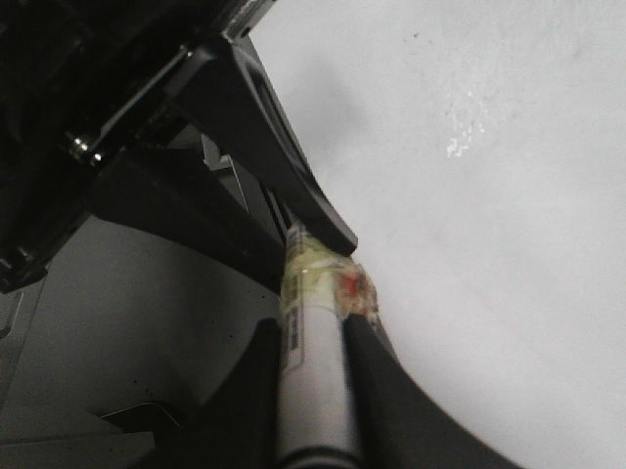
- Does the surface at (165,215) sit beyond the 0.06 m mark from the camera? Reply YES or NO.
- YES
